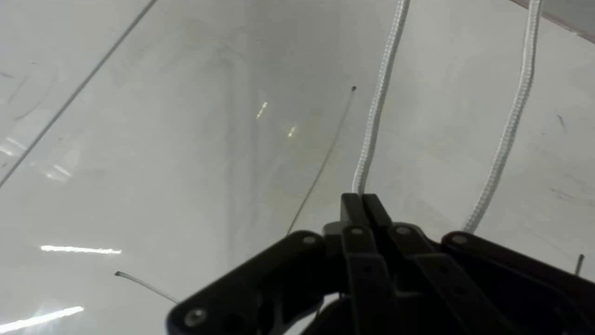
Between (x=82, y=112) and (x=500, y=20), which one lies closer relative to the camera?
(x=82, y=112)

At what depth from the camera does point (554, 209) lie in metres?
0.365

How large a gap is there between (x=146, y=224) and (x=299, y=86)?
20.7 centimetres

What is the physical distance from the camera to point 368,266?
0.320 ft

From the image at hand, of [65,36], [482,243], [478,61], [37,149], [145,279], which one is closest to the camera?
[482,243]

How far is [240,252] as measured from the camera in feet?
1.050

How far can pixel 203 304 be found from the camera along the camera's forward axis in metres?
0.089

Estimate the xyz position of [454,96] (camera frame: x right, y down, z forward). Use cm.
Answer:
(17.5, -8.3, 38.4)

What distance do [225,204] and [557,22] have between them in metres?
0.462

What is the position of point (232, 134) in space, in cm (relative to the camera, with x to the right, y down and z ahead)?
(-6.8, -3.6, 34.8)

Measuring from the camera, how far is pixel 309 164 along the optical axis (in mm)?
346

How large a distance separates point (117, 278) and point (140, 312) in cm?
3.7

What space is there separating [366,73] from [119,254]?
309 millimetres

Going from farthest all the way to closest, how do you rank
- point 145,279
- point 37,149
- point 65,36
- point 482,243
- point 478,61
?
point 478,61 > point 65,36 > point 37,149 > point 145,279 > point 482,243

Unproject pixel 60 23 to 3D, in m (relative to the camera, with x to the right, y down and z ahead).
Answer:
(-0.259, -0.158, 0.371)

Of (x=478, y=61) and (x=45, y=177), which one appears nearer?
(x=45, y=177)

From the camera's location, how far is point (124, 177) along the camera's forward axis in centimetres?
32.9

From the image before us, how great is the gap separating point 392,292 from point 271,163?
264 millimetres

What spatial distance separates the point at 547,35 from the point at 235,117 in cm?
39.5

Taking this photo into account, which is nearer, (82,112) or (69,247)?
(69,247)

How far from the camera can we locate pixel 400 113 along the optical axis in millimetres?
374

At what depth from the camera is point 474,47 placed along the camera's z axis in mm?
407

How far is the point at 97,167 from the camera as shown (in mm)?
330
